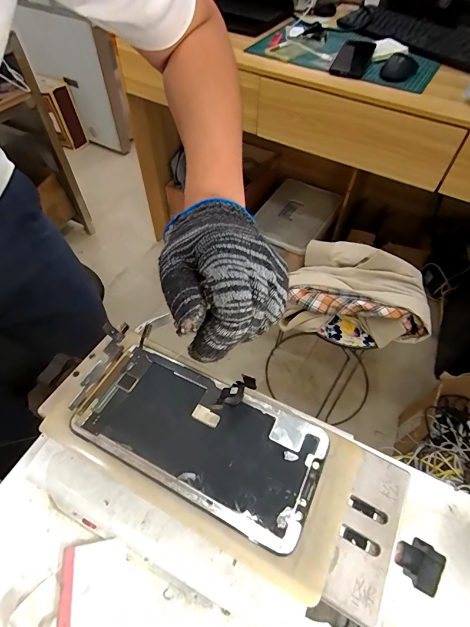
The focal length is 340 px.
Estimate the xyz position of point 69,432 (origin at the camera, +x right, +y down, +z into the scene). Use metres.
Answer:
(-0.095, 0.068, 0.197)

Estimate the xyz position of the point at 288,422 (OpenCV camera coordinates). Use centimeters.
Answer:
(3.1, 6.3, 20.0)

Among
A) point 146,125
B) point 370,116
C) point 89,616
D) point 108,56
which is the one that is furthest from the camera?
point 108,56

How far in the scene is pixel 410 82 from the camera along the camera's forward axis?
2.674 ft

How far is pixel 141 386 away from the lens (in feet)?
0.703

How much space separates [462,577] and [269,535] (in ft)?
0.742

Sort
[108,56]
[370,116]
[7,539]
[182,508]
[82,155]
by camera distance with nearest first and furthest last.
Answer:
[182,508], [7,539], [370,116], [108,56], [82,155]

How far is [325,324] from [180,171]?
95.4 cm

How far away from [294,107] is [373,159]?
0.750ft

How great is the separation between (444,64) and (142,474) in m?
1.135

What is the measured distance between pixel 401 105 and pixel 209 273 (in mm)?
745

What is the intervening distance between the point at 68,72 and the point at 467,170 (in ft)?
6.151

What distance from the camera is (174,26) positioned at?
0.960 ft

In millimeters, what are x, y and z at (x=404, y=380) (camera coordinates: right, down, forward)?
(602, 239, 1220)

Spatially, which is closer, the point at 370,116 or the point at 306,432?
the point at 306,432

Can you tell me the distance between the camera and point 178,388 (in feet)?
0.705

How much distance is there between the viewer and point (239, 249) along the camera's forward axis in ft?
0.712

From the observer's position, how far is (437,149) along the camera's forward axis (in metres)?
0.734

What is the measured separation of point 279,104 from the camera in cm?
86.7

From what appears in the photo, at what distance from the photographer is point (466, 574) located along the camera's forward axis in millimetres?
278

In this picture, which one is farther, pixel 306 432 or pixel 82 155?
pixel 82 155

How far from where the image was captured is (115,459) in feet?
0.620

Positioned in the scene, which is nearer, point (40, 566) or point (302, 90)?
point (40, 566)
